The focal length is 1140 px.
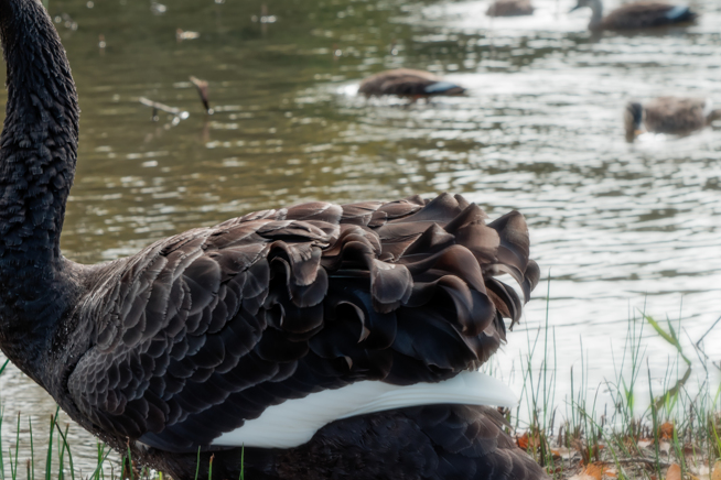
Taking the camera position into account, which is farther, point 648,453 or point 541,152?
point 541,152

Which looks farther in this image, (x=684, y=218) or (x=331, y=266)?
(x=684, y=218)

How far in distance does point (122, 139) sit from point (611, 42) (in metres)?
7.34

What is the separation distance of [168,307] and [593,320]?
3.79m

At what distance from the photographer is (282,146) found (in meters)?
10.7

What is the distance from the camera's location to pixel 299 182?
961 cm

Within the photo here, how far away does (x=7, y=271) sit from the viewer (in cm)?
393

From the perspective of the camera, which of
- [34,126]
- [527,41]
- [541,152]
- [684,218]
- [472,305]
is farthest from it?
[527,41]

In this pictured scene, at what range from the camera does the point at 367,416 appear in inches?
132

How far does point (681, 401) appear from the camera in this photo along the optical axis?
5.25 m

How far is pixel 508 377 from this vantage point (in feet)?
19.4

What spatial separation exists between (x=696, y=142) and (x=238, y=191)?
4401 mm

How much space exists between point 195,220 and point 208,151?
2147 millimetres

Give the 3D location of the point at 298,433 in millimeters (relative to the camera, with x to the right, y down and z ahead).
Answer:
(-185, 573, 3357)

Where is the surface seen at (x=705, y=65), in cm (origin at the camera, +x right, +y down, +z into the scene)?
(410, -208, 1374)

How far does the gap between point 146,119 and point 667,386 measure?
746cm

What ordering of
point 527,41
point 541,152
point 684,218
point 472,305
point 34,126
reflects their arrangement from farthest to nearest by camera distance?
point 527,41 → point 541,152 → point 684,218 → point 34,126 → point 472,305

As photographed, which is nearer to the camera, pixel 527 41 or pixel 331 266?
pixel 331 266

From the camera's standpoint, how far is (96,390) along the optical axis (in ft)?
11.9

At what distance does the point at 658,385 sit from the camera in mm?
5807

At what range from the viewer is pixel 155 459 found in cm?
371

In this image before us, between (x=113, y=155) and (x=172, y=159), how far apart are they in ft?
1.93

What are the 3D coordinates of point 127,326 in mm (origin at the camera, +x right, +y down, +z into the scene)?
(-743, 276, 3592)
